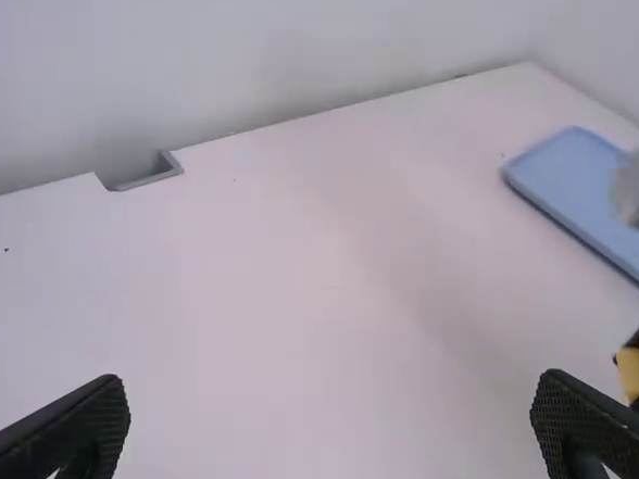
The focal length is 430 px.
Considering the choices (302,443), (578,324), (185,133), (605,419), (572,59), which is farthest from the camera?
(572,59)

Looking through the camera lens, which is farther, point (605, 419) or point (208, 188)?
point (208, 188)

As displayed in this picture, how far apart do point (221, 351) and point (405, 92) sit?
1.525ft

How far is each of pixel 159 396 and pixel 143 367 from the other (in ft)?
0.069

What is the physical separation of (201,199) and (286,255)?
8.9 centimetres

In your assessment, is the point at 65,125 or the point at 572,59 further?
the point at 572,59

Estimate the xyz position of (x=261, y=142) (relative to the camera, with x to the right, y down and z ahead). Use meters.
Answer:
(-0.059, -0.098, 0.434)

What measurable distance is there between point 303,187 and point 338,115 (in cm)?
15.0

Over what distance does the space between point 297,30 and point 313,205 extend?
17.8 cm

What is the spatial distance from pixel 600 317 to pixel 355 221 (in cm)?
24.4

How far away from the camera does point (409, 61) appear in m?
0.581

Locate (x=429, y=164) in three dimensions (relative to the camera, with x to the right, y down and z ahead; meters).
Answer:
(0.126, -0.086, 0.484)

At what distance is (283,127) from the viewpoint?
1.512 feet

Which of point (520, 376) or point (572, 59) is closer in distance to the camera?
point (520, 376)

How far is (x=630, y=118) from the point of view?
73.6 cm

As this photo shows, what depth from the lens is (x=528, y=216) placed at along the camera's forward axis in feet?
1.518

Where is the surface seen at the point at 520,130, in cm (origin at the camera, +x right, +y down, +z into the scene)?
(28.9, -15.7, 60.3)

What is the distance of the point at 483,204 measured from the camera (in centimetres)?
45.7

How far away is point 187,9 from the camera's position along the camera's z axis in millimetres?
332

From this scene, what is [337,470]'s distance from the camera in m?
0.241

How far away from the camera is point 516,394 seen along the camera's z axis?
12.01 inches

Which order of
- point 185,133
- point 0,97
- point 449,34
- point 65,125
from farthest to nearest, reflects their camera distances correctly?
point 449,34 → point 185,133 → point 65,125 → point 0,97

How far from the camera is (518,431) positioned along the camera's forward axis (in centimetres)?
28.6
